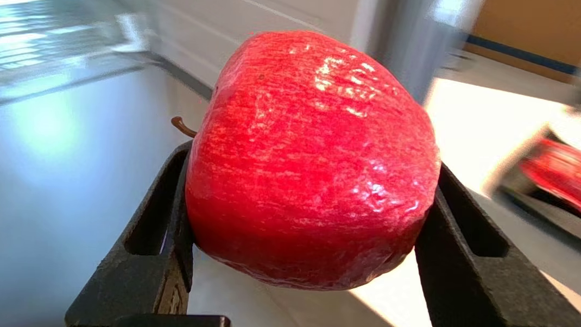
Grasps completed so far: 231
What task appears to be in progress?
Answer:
The gripper appears to be picking up or moving a piece of fruit.
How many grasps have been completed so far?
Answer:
231 grasps
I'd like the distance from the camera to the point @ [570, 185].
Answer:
That's 38.8 centimeters.
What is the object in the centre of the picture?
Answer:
It is a shiny apple.
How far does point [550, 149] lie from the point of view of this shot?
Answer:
Maybe 44.1 centimeters.
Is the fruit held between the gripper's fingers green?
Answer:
No, the fruit held between the gripper's fingers is red.
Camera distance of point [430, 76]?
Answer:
About 39.0 centimeters from the camera.
